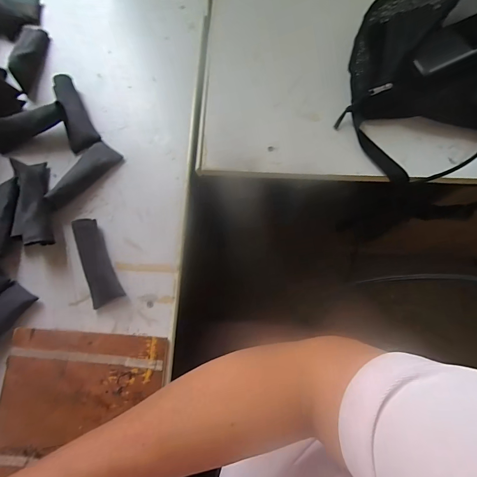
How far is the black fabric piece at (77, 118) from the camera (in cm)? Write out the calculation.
Endpoints: (53, 77), (88, 148)
Real span ≈ 10.8 cm
Span in the image = √((88 - 53)² + (148 - 77)²) = 79 px
Focal length ≈ 300 px
Depth = focal length × real span / span in the image = 300 × 10.8 / 79 = 41.0 cm
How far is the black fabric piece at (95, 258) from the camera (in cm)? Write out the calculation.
Endpoints: (77, 219), (109, 303)
Real span ≈ 11.0 cm
Span in the image = √((109 - 77)² + (303 - 219)²) = 90 px
Depth = focal length × real span / span in the image = 300 × 11.0 / 90 = 36.7 cm
